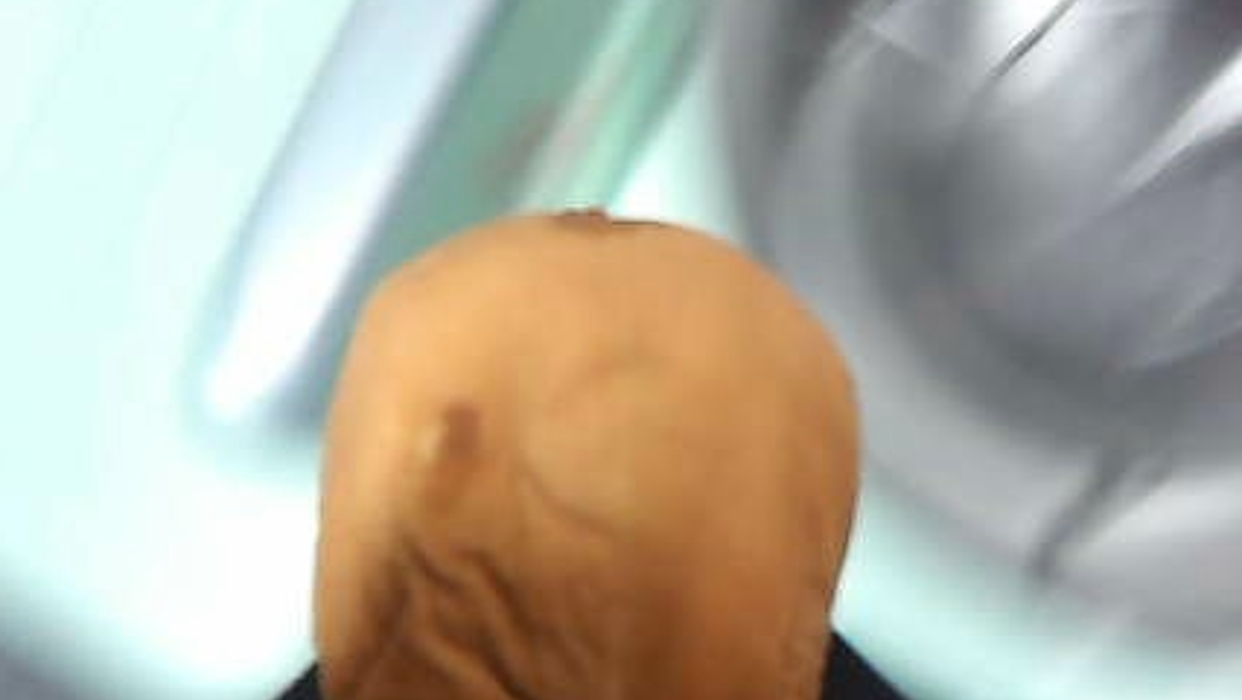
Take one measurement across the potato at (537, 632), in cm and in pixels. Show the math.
Real size ≈ 3.4 cm
Endpoints: (316, 632), (826, 632)
Size in the image = 826 − 316 = 510 px
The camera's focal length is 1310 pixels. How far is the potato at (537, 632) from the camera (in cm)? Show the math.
Depth = focal length × real size / size in the image = 1310 × 3.4 / 510 = 8.7 cm
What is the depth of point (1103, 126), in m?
0.237
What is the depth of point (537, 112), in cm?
23.7
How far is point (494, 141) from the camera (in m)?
0.234
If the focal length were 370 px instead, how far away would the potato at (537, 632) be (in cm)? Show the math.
Depth = focal length × real size / size in the image = 370 × 3.4 / 510 = 2.5 cm
